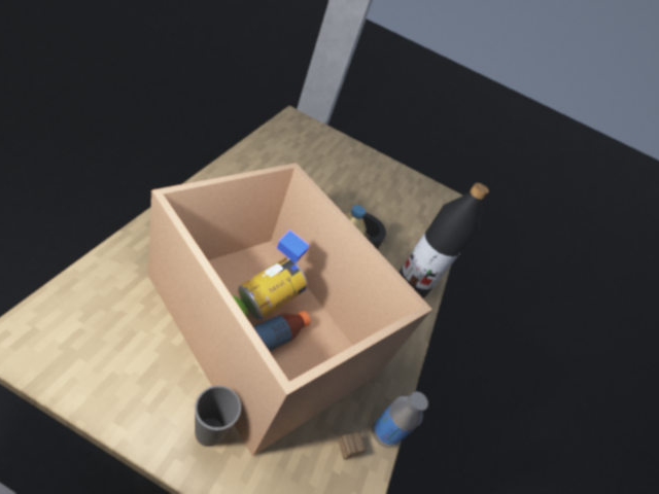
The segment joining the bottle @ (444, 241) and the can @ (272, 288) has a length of 38.5 centimeters.
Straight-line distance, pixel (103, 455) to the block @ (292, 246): 87.8 centimeters.
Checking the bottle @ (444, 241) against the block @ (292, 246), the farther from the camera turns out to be the bottle.
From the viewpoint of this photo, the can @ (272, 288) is 76.5 centimeters away.
